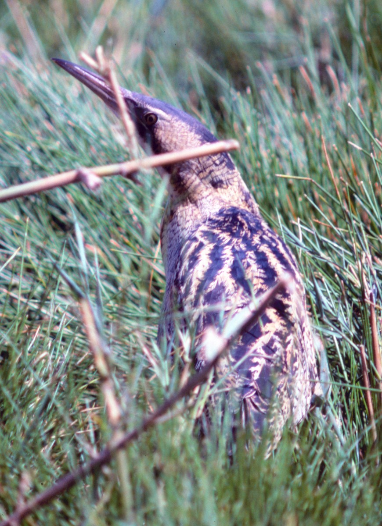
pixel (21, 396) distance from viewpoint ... 1130mm
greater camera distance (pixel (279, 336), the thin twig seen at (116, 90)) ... pixel (279, 336)
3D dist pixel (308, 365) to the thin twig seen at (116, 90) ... 468mm
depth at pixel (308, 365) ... 1224mm
